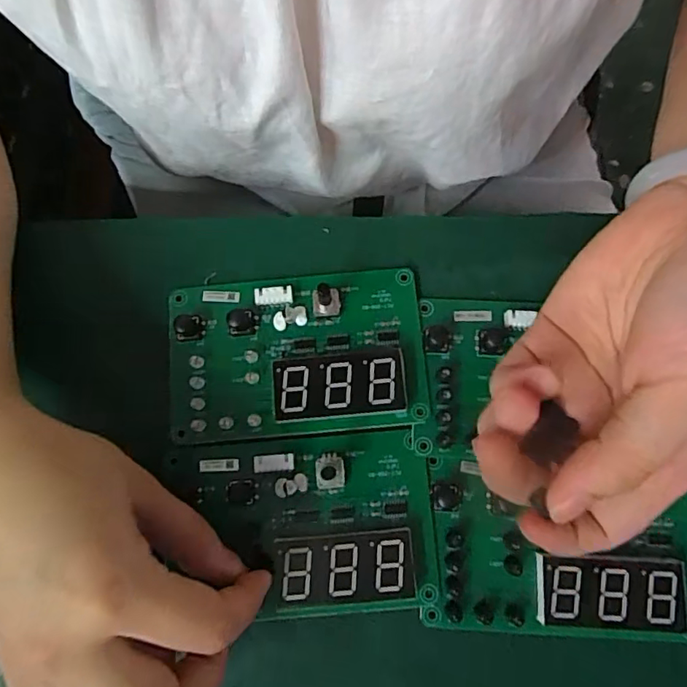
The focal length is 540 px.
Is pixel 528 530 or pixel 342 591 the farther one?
pixel 342 591

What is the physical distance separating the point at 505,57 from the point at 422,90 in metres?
0.03

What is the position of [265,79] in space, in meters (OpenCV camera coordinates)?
(-0.031, -0.106, 0.216)

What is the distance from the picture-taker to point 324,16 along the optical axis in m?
0.20

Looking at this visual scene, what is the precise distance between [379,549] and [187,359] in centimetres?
12.5

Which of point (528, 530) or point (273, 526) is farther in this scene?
point (273, 526)

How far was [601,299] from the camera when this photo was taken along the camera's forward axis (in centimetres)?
18.7

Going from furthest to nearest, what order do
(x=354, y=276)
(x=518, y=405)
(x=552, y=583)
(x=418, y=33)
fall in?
(x=354, y=276)
(x=552, y=583)
(x=418, y=33)
(x=518, y=405)

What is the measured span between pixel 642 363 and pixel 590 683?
18.82 inches

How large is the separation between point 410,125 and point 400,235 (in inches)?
2.15

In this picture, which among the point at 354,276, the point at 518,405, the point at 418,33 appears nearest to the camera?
the point at 518,405

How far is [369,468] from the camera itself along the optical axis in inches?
9.73

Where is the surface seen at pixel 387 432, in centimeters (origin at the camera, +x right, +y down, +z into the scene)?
(2.1, 4.2, 25.0)

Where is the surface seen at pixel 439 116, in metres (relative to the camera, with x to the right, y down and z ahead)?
(0.041, -0.097, 0.230)

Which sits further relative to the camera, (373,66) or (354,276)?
(354,276)

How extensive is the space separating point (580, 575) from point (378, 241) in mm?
178

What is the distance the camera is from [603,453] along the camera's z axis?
16.3 cm

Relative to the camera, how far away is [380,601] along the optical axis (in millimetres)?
229

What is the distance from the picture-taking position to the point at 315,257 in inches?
10.64

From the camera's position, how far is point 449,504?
9.27 inches

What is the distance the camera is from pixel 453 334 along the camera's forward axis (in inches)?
10.15

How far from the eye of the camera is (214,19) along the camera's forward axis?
20.1 centimetres

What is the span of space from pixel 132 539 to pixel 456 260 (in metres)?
0.19
